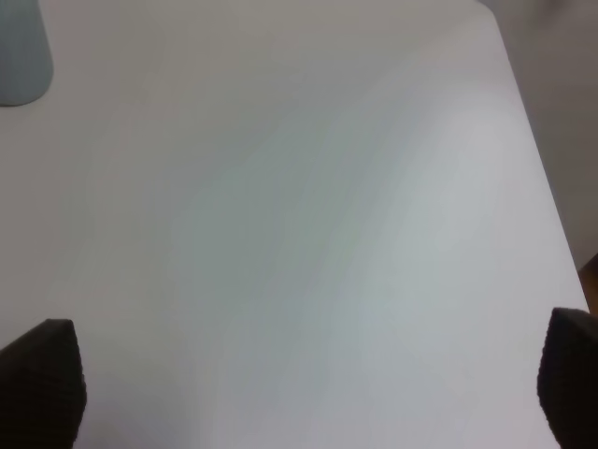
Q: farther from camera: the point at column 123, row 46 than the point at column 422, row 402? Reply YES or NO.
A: YES
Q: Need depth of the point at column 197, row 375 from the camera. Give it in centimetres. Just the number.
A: 32.8
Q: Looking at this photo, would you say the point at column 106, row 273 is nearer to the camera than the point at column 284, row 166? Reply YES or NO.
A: YES
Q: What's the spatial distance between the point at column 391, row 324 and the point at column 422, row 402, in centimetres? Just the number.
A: 5.1
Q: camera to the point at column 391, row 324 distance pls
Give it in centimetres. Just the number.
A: 37.2
